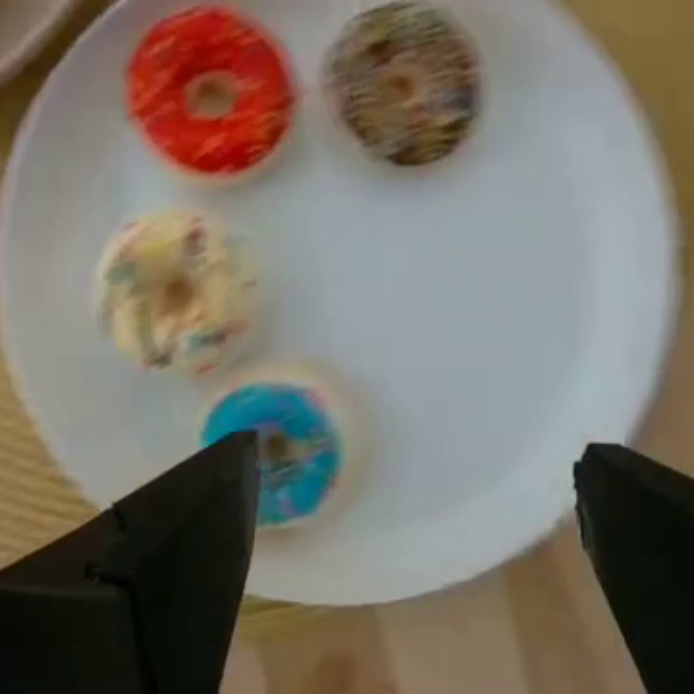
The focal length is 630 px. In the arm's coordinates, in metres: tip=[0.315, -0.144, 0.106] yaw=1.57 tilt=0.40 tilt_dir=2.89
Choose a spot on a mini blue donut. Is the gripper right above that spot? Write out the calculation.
Mini blue donut: at (276, 444)
Spot straight below the gripper: (374, 426)
Error right in the image: about -0.030 m
Error up in the image: about -0.004 m
Image right, in the arm's axes = (cos(yaw), sin(yaw)) = (cos(1.57), sin(1.57)) = (0.001, 1.000)
Image up, in the arm's axes = (-sin(yaw), cos(yaw)) = (-1.000, 0.001)
Move = error right * image right + error up * image up = -0.030 * (0.001, 1.000) + (-0.004) * (-1.000, 0.001) = (0.004, -0.030) m
Target = tip + move = (0.315, -0.144) + (0.004, -0.030) = (0.319, -0.174) m
Distance to move = sqrt(0.004^2 + (-0.030)^2) = 0.030 m
Lined up (within 0.02 m)? 0.030 >= 0.02, so no
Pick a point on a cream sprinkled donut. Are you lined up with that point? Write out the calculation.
Cream sprinkled donut: at (174, 290)
Spot straight below the gripper: (374, 426)
Error right in the image: about -0.058 m
Error up in the image: about 0.040 m
Image right, in the arm's axes = (cos(yaw), sin(yaw)) = (cos(1.57), sin(1.57)) = (0.001, 1.000)
Image up, in the arm's axes = (-sin(yaw), cos(yaw)) = (-1.000, 0.001)
Move = error right * image right + error up * image up = -0.058 * (0.001, 1.000) + 0.040 * (-1.000, 0.001) = (-0.040, -0.058) m
Target = tip + move = (0.315, -0.144) + (-0.040, -0.058) = (0.275, -0.202) m
Distance to move = sqrt((-0.040)^2 + (-0.058)^2) = 0.070 m
Lined up (within 0.02 m)? 0.070 >= 0.02, so no
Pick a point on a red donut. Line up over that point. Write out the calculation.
Red donut: at (209, 87)
Spot straight below the gripper: (374, 426)
Error right in the image: about -0.048 m
Error up in the image: about 0.096 m
Image right, in the arm's axes = (cos(yaw), sin(yaw)) = (cos(1.57), sin(1.57)) = (0.001, 1.000)
Image up, in the arm's axes = (-sin(yaw), cos(yaw)) = (-1.000, 0.001)
Move = error right * image right + error up * image up = -0.048 * (0.001, 1.000) + 0.096 * (-1.000, 0.001) = (-0.096, -0.048) m
Target = tip + move = (0.315, -0.144) + (-0.096, -0.048) = (0.219, -0.192) m
Distance to move = sqrt((-0.096)^2 + (-0.048)^2) = 0.107 m
Already lined up (within 0.02 m)? 0.107 >= 0.02, so no
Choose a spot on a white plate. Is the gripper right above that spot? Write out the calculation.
White plate: at (592, 230)
Spot straight below the gripper: (374, 426)
Error right in the image: about 0.064 m
Error up in the image: about 0.059 m
Image right, in the arm's axes = (cos(yaw), sin(yaw)) = (cos(1.57), sin(1.57)) = (0.001, 1.000)
Image up, in the arm's axes = (-sin(yaw), cos(yaw)) = (-1.000, 0.001)
Move = error right * image right + error up * image up = 0.064 * (0.001, 1.000) + 0.059 * (-1.000, 0.001) = (-0.059, 0.064) m
Target = tip + move = (0.315, -0.144) + (-0.059, 0.064) = (0.256, -0.080) m
Distance to move = sqrt((-0.059)^2 + 0.064^2) = 0.087 m
Lined up (within 0.02 m)? 0.087 >= 0.02, so no
